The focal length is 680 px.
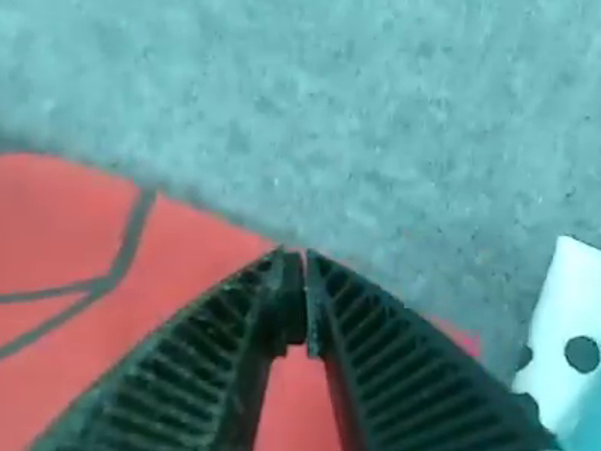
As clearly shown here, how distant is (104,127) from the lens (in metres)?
0.19

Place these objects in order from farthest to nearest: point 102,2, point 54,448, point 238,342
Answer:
point 102,2 > point 238,342 > point 54,448

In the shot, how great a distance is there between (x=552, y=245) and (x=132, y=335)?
121 millimetres

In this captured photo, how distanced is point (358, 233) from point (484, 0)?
81 mm

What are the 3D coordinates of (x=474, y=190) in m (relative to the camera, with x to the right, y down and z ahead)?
(0.051, -0.010, 0.197)

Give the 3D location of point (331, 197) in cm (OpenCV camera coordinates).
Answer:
(0.9, -0.8, 19.4)

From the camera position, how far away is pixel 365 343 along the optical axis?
0.11 metres

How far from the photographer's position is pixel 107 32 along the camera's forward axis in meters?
0.19

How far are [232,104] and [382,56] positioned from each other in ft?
0.15

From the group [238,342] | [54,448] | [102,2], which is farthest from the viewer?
[102,2]

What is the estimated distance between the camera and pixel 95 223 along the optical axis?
18.8 cm

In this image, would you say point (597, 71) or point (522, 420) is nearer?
point (522, 420)

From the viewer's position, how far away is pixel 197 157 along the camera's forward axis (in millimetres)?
192

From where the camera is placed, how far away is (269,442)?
0.19 m

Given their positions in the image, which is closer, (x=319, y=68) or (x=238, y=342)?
(x=238, y=342)

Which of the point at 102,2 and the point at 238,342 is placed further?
the point at 102,2

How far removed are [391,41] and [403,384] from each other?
0.13 metres

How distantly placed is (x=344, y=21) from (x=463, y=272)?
0.08m

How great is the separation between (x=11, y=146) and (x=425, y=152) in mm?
114

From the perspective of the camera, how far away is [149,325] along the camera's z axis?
7.42 inches

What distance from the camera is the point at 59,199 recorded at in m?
0.19

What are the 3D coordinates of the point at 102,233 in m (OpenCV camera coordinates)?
(-0.053, 0.002, 0.188)

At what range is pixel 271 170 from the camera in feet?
0.63
